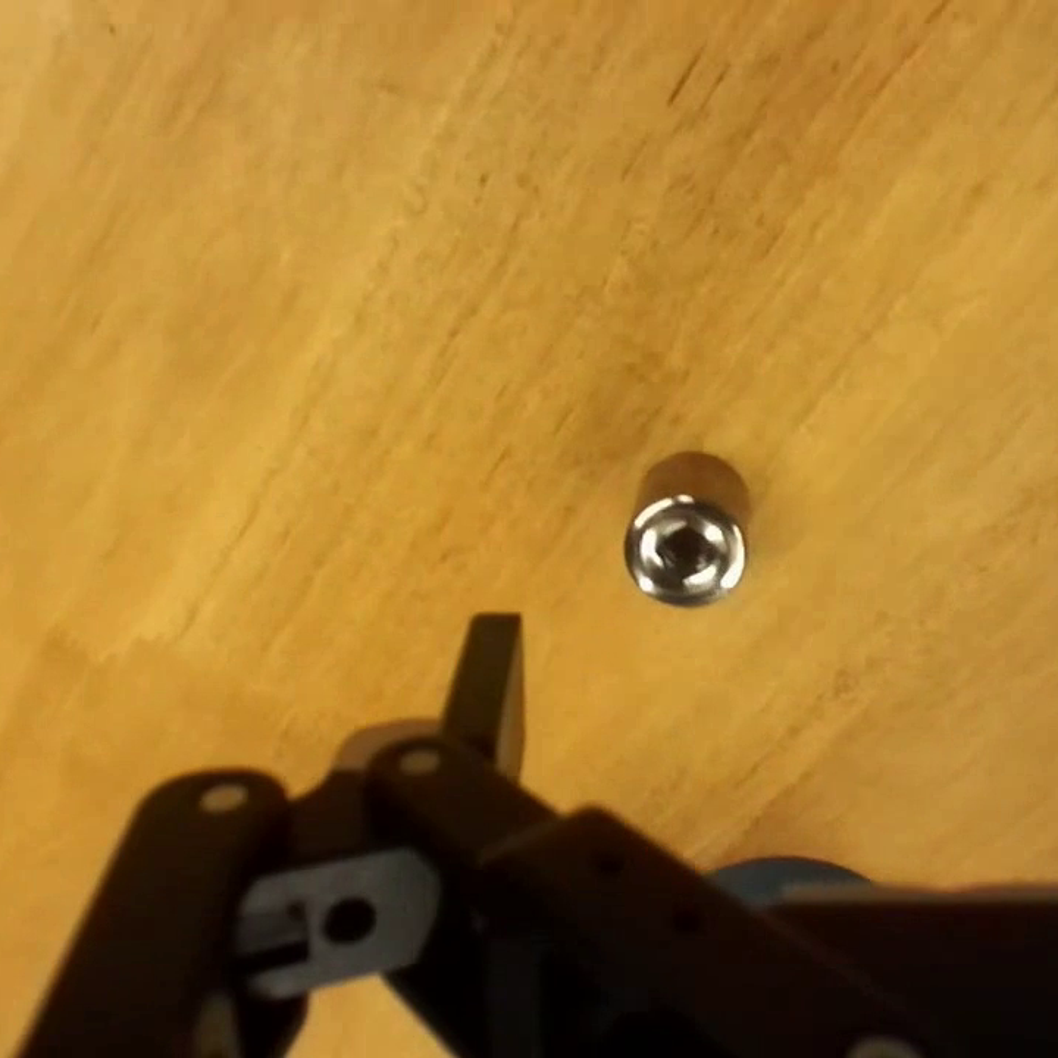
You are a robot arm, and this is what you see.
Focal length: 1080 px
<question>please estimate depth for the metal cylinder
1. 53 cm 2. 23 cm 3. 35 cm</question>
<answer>2</answer>
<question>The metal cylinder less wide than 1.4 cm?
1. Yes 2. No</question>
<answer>2</answer>
